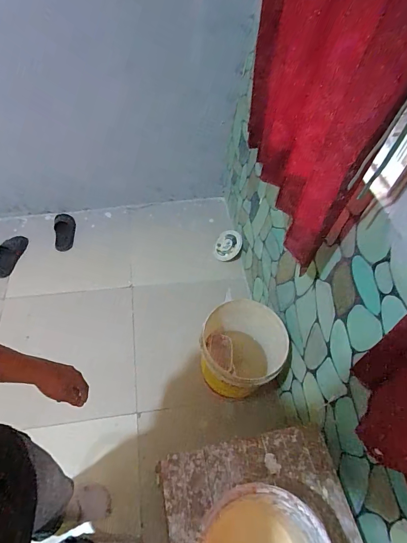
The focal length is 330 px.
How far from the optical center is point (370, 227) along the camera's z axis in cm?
71.0

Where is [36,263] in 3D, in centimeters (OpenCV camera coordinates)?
(-93.2, -4.6, 182.3)

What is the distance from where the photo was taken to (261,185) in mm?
1407

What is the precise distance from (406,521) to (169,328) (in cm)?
112.4

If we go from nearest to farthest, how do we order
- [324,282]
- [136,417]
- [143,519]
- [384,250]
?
[384,250]
[324,282]
[143,519]
[136,417]

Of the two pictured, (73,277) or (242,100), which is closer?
(242,100)

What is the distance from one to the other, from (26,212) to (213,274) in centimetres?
115.8

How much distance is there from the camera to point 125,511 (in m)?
1.16

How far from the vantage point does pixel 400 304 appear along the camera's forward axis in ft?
2.14

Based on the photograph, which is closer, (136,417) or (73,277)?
(136,417)

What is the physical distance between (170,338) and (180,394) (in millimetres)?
280

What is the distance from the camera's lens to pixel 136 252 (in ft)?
6.38

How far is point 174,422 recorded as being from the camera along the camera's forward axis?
4.388 feet

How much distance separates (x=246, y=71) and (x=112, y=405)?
1.53 meters

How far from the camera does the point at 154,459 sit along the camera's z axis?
4.110 feet

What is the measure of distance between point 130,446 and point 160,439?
11.5 centimetres

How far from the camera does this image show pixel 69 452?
1.24 metres

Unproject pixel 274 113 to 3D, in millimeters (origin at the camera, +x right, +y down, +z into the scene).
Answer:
(202, -448, 925)

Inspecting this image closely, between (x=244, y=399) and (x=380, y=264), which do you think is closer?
(x=380, y=264)

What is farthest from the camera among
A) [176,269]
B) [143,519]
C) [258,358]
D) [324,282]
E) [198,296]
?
[176,269]

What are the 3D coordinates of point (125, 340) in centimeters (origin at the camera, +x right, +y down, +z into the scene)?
(-37.5, 33.2, 157.0)

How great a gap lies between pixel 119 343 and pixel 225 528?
94.5 centimetres

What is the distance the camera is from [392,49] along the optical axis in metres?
0.55
